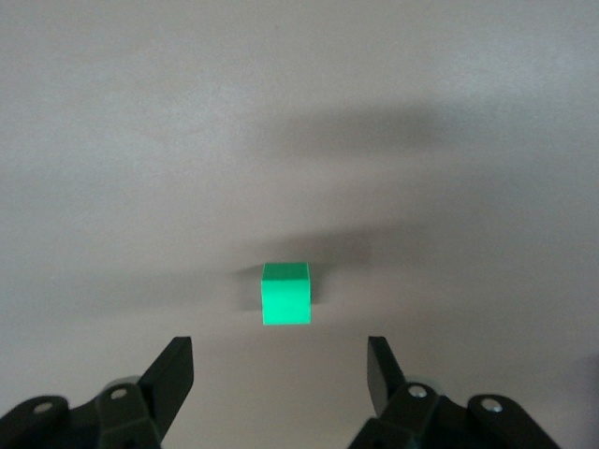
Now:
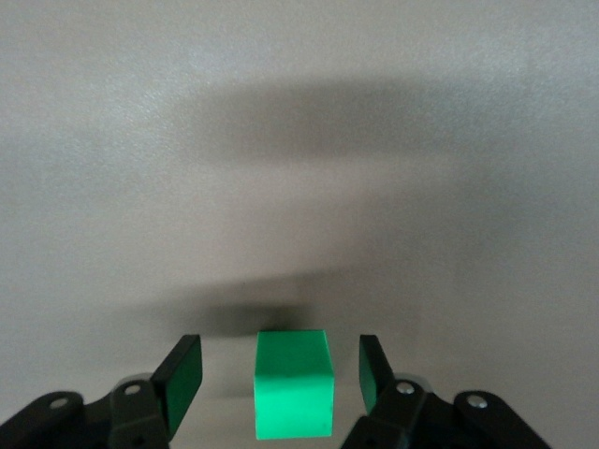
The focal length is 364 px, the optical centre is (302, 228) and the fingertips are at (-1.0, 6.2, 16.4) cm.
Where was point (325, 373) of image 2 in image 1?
[304, 279]
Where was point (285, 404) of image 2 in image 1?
[280, 301]
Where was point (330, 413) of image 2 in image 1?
[309, 307]
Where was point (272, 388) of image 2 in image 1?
[272, 289]
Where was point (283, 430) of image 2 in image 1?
[280, 319]
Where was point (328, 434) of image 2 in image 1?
[307, 321]
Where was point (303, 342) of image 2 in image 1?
[293, 266]
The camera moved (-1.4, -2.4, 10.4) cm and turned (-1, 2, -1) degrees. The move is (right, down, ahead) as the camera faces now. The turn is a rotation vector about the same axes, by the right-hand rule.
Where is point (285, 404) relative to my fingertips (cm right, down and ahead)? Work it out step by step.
Match in image 1: (280, 301)
Lens distortion: small
Corrected for the turn = (280, 301) rotated by (1, -2, 1) degrees = (266, 294)
Parallax in y = 294 - 404 = -110 px
Pixels from centre = 294 - 228 = 66 px
Depth = (focal length × move down - pixels from centre × move ahead) / parallax = (364 × (-2.4) - 66 × 10.4) / (-110) = (-873.6 - 686.4) / (-110) = -1560 / (-110) = 14.2 cm
Right of the camera = (x - centre x) × depth / focal length = (285 - 302) × 14.2 / 364 = -0.7 cm
Down from the camera = (y - centre y) × depth / focal length = (404 - 228) × 14.2 / 364 = 6.9 cm
Offset = (right, down, depth) - fingertips = (-0.7, 6.9, 14.2) - (-1.0, 6.2, 16.4) = (0.3, 0.7, -2.2) cm
Between the fingers? yes
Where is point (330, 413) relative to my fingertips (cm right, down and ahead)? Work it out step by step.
Match in image 1: (309, 307)
Lens distortion: small
Corrected for the turn = (309, 307) rotated by (1, -2, 1) degrees = (295, 300)
Parallax in y = 300 - 413 = -113 px
Pixels from centre = 300 - 228 = 72 px
Depth = (focal length × move down - pixels from centre × move ahead) / parallax = (364 × (-2.4) - 72 × 10.4) / (-113) = (-873.6 - 748.8) / (-113) = -1622.4 / (-113) = 14.4 cm
Right of the camera = (x - centre x) × depth / focal length = (330 - 302) × 14.4 / 364 = 1.1 cm
Down from the camera = (y - centre y) × depth / focal length = (413 - 228) × 14.4 / 364 = 7.3 cm
Offset = (right, down, depth) - fingertips = (1.1, 7.3, 14.4) - (-1.0, 6.2, 16.4) = (2.1, 1.1, -2.0) cm
Between the fingers? maybe
